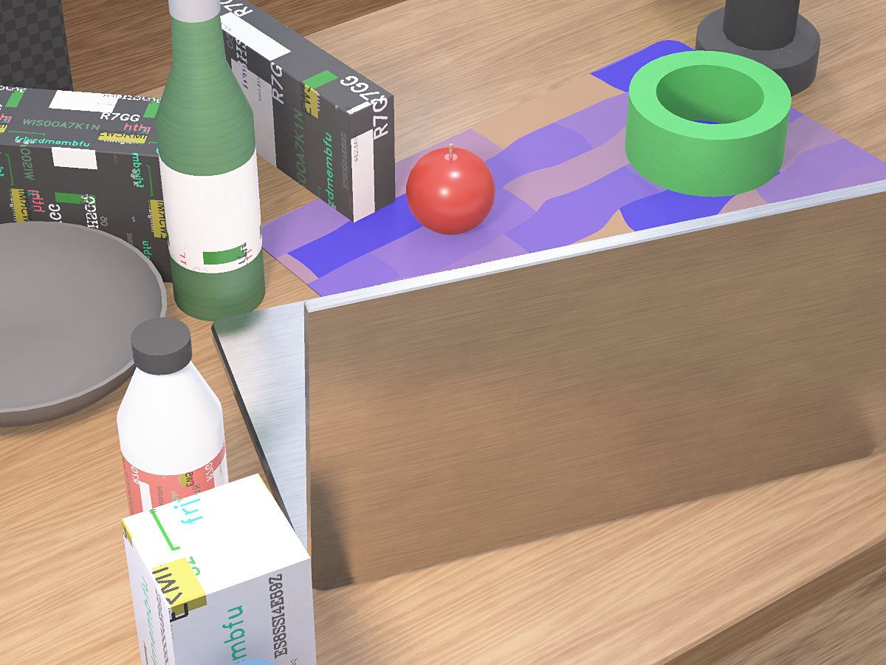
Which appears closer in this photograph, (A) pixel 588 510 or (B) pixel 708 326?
(B) pixel 708 326

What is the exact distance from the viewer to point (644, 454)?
1.121 m

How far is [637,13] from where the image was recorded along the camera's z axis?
1590 millimetres

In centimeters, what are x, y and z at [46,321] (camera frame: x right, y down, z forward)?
(-25.5, -0.7, 128.9)

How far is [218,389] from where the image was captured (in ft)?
4.085

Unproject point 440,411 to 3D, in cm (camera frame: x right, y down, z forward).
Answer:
(-0.1, 4.1, 103.5)

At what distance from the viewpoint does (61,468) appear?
1.191 meters

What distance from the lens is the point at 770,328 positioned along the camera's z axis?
1.076 meters

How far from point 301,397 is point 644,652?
273mm

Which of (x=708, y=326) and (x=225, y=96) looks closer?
(x=708, y=326)

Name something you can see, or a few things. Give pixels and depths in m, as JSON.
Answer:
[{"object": "bottle", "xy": [209, 172], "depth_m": 1.220}]

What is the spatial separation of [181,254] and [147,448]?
266 millimetres

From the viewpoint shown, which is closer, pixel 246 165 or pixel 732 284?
pixel 732 284

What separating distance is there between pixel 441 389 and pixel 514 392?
0.044 metres

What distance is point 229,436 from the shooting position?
121.3 centimetres

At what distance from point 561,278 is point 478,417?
0.099 meters

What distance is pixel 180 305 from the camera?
130.2 cm

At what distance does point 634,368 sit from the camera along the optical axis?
106.2 cm
